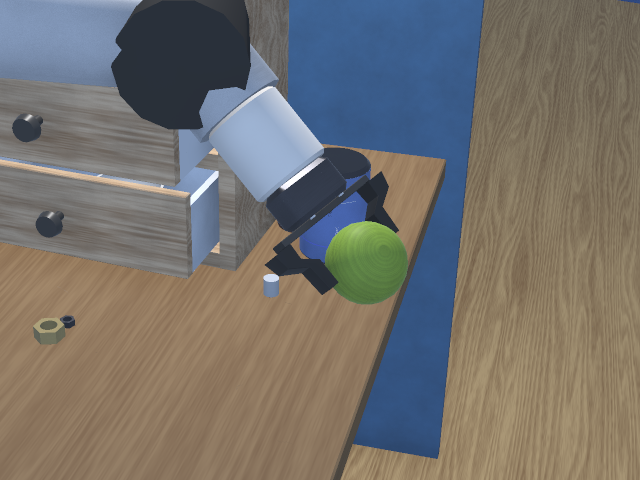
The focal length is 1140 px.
A string stretched from the nut at 49,331 to point 488,395 would measure 121.7 centimetres.
Going straight from the cap at 271,285 to point 215,46 covers 37.4 centimetres.
Looking through the camera, the cap at 271,285 is about 116.2 centimetres away.
Comparing point 488,395 and point 55,174, the more distant object is point 488,395.
The real-world distance between point 110,172 and point 55,174 is approximately 8.3 centimetres.
The estimated distance from point 10,193 to point 265,222 is 28.1 centimetres.
The depth of the nut at 49,331 is 107.9 centimetres.
